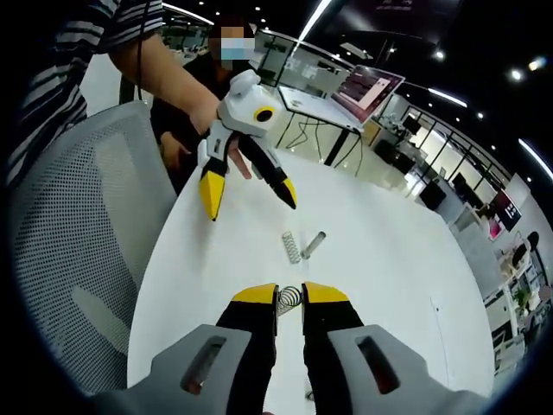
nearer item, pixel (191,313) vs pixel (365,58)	pixel (191,313)
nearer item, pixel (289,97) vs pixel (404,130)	pixel (289,97)
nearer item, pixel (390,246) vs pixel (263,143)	pixel (263,143)
